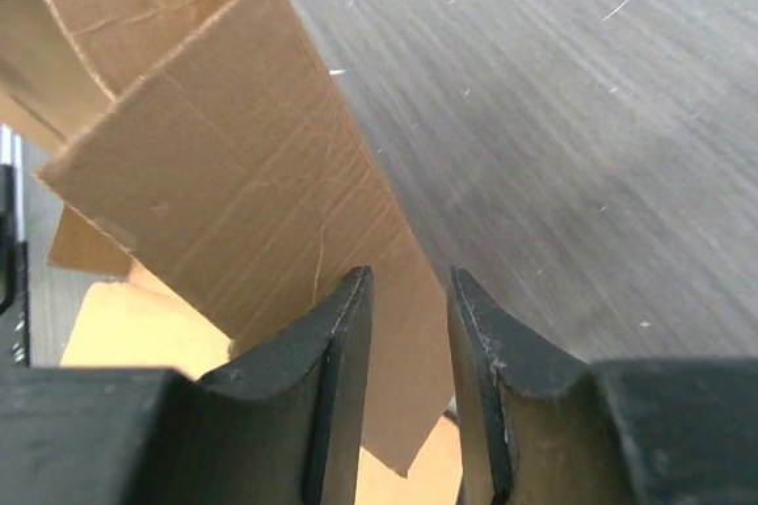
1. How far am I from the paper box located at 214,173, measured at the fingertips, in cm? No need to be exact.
6 cm.
